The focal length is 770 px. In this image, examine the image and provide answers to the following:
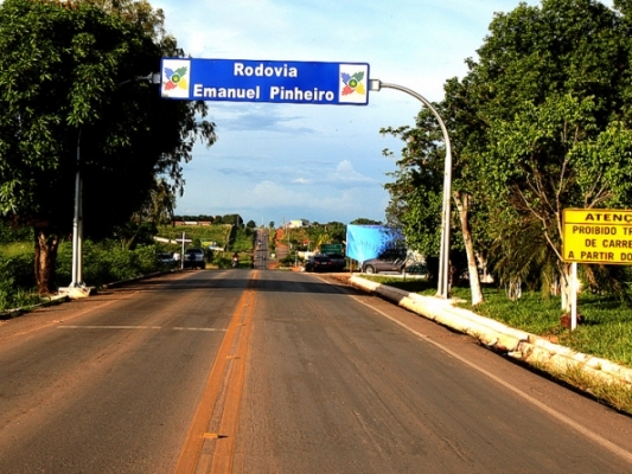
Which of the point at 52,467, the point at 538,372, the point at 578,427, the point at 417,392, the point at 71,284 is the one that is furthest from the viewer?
the point at 71,284

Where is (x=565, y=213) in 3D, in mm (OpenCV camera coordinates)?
(4716, -438, 14438)

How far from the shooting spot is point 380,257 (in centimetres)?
4833

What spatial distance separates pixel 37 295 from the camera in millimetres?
22111

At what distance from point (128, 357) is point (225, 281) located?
2453cm

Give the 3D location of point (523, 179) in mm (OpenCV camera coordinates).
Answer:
(4559, -1263, 16760)

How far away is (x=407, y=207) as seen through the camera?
28.7 m

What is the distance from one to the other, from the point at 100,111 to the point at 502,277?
12.6 metres

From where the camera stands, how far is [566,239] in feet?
47.2

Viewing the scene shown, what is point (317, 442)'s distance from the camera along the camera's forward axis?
6797 millimetres

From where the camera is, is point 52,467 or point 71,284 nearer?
point 52,467

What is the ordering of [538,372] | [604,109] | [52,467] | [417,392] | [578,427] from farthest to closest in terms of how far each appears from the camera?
[604,109], [538,372], [417,392], [578,427], [52,467]

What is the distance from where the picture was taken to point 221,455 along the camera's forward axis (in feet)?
20.5

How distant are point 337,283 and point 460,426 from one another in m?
32.2

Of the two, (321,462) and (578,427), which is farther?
(578,427)

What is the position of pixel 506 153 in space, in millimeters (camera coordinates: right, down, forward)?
(4070, -1782, 16266)

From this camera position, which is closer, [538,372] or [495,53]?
[538,372]

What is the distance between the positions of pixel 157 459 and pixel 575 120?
1216 cm

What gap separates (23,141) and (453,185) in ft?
40.5

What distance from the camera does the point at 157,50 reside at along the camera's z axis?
26206 mm

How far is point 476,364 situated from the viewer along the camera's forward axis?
11.9m

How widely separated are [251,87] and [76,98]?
502cm

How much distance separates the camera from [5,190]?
20.7 meters
